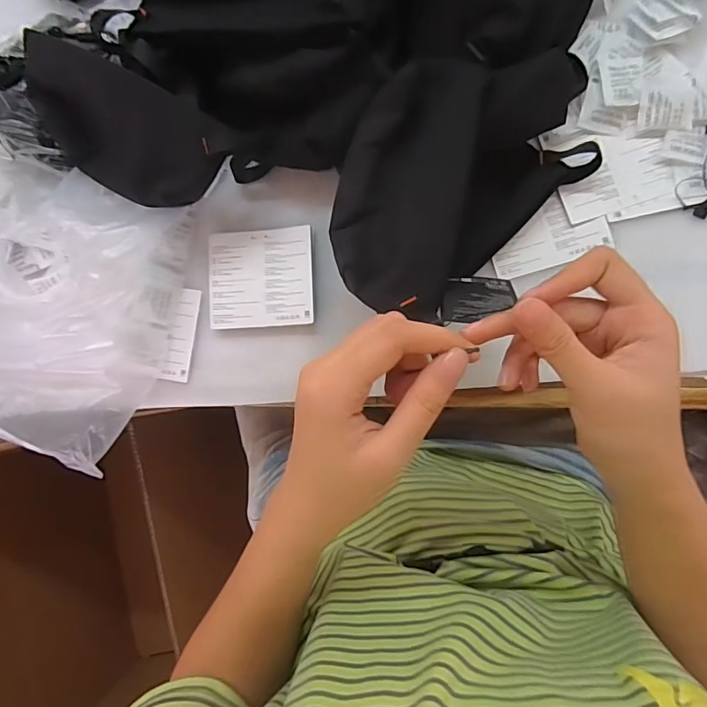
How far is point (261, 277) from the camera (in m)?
0.424
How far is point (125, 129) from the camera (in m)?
0.362
